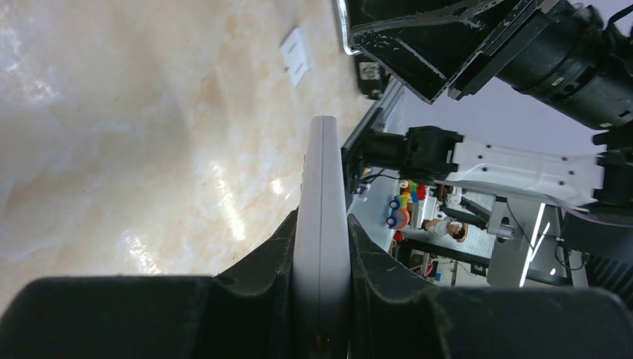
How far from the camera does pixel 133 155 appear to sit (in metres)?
0.174

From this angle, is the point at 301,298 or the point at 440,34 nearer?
the point at 301,298

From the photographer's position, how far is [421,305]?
0.042m

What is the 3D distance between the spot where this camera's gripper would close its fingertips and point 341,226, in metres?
0.050

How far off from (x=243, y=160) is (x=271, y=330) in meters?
0.213

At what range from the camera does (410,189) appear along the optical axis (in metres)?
1.057

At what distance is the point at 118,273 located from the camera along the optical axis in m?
0.180

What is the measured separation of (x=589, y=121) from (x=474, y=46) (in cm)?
11.7

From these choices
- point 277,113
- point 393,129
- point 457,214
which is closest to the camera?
point 277,113

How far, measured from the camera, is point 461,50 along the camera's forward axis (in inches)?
8.59

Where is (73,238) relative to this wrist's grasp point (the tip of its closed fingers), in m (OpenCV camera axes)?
(-0.120, 0.009, 0.004)

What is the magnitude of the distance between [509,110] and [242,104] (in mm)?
687

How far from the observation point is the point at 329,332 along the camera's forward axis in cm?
8.2

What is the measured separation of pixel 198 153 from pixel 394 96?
59.5cm

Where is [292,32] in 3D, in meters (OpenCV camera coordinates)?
(-0.027, -0.136, 0.298)

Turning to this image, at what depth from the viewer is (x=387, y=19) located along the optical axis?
0.226m

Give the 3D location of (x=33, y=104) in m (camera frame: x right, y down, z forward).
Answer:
(-0.117, -0.031, 0.130)

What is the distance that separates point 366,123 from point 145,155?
1.414 ft

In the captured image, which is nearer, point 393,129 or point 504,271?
point 393,129

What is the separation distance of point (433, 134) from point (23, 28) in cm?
46.8

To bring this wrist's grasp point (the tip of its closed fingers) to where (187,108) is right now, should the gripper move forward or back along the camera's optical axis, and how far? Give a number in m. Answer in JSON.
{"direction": "forward", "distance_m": 0.053}

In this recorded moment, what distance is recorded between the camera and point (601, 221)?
1.462 feet

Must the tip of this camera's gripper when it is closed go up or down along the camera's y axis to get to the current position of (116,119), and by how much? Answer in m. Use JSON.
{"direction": "up", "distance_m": 0.050}

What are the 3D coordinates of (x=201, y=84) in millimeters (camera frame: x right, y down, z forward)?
(-78, -62, 209)

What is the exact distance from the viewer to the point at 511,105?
72.0cm

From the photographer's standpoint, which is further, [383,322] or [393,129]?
[393,129]

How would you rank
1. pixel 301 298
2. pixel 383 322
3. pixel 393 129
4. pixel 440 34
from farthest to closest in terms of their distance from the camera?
pixel 393 129 → pixel 440 34 → pixel 301 298 → pixel 383 322
